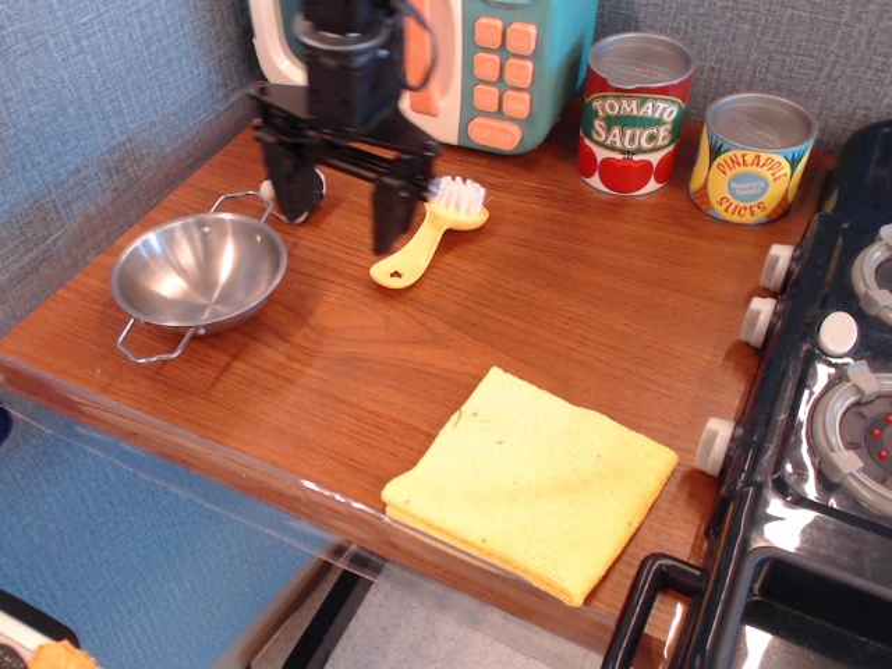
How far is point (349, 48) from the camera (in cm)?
34.9
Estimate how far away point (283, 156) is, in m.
0.410
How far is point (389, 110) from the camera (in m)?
0.400
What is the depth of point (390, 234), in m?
0.411
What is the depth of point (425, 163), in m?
0.386
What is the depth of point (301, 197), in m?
0.439
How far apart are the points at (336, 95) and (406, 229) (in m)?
0.085
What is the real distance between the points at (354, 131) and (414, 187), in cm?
3.7
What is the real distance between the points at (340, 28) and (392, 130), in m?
0.054
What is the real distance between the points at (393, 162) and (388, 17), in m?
0.063
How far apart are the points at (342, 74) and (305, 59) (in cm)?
1.8
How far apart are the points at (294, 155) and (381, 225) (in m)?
0.056
